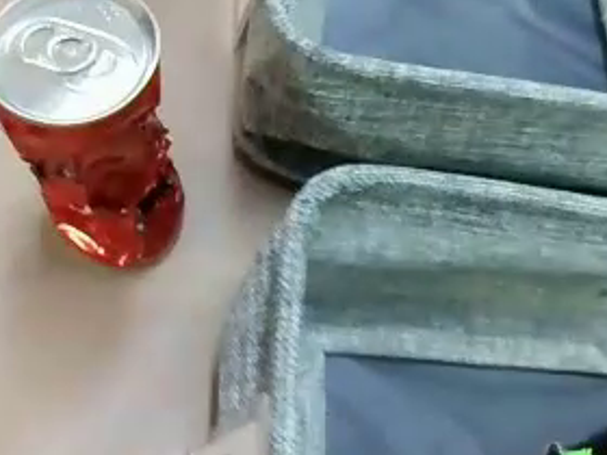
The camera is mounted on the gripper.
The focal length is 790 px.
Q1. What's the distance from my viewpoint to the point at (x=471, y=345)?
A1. Around 31.8 centimetres.

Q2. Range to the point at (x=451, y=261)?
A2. Close to 28.4 centimetres.

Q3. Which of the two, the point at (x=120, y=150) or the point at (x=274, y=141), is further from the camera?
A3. The point at (x=274, y=141) is further.

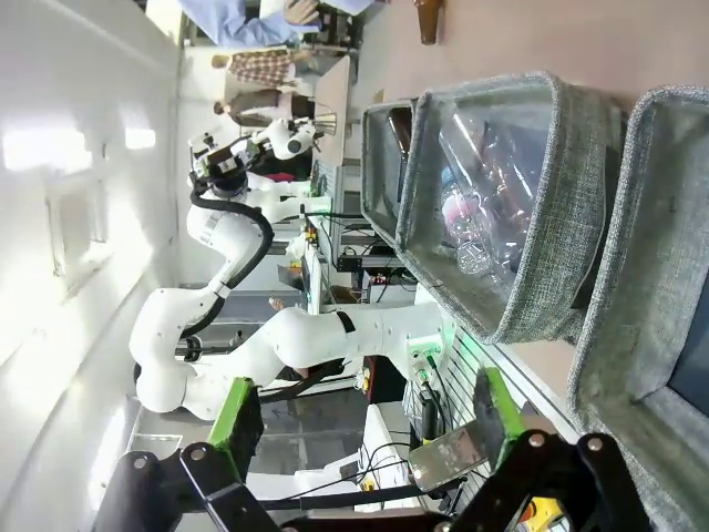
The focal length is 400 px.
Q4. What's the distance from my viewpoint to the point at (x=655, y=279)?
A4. Around 23.2 centimetres.

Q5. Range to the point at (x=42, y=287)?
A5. Close to 195.6 centimetres.

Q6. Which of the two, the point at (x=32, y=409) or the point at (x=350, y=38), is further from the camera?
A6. The point at (x=350, y=38) is further.

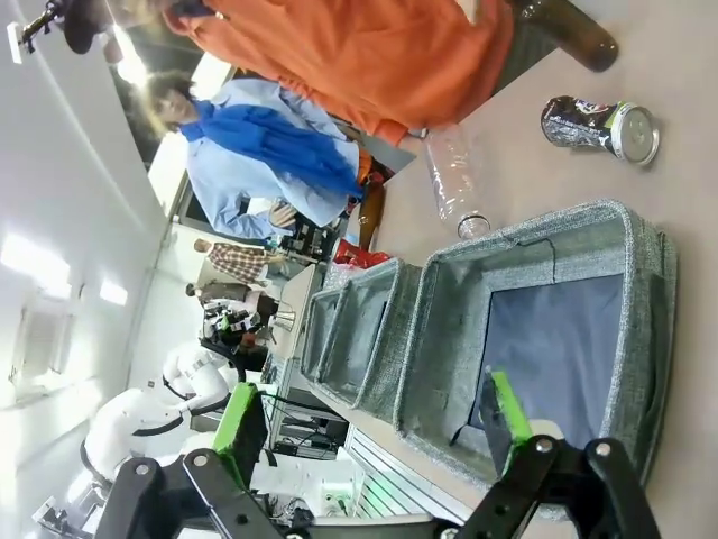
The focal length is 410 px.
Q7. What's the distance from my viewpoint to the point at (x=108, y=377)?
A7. Around 401.7 centimetres.

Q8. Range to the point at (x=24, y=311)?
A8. Close to 208.8 centimetres.

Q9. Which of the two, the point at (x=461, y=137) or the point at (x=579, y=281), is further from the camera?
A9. The point at (x=461, y=137) is further.

